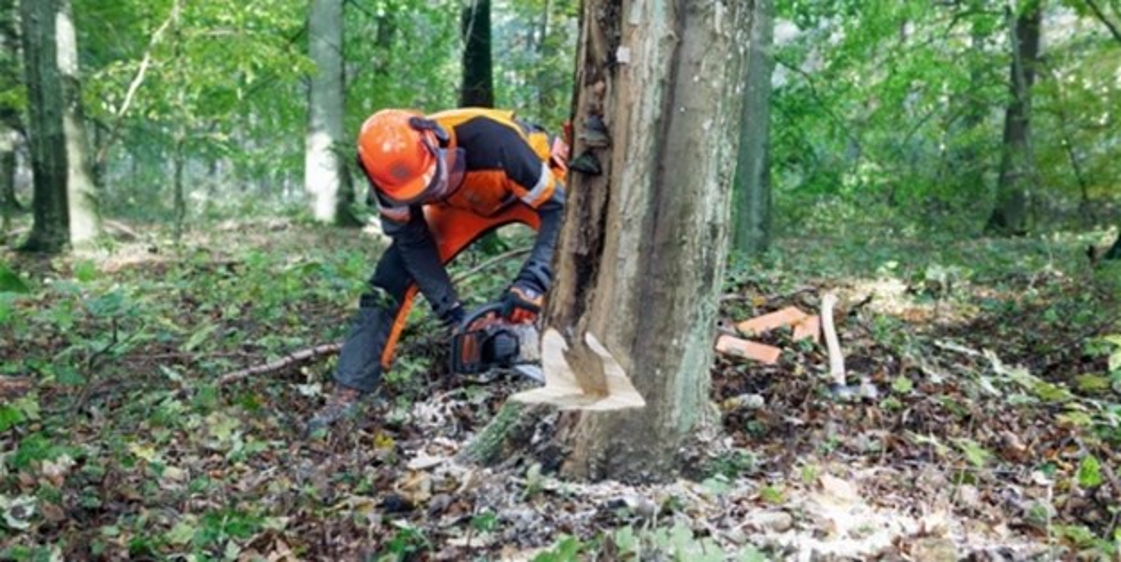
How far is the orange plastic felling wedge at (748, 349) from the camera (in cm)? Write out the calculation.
Edges: (716, 341), (779, 358)
Physical span ≈ 30.5 cm
Apparent span = √((779 - 716)² + (358 - 341)²) = 65 px
Focal length ≈ 930 px
Depth = focal length × physical span / apparent span = 930 × 30.5 / 65 = 436.4 cm
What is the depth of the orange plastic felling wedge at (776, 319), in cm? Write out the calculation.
Edges: (741, 332), (804, 312)
Physical span ≈ 34.8 cm
Apparent span = √((804 - 741)² + (332 - 312)²) = 66 px
Depth = focal length × physical span / apparent span = 930 × 34.8 / 66 = 490.4 cm
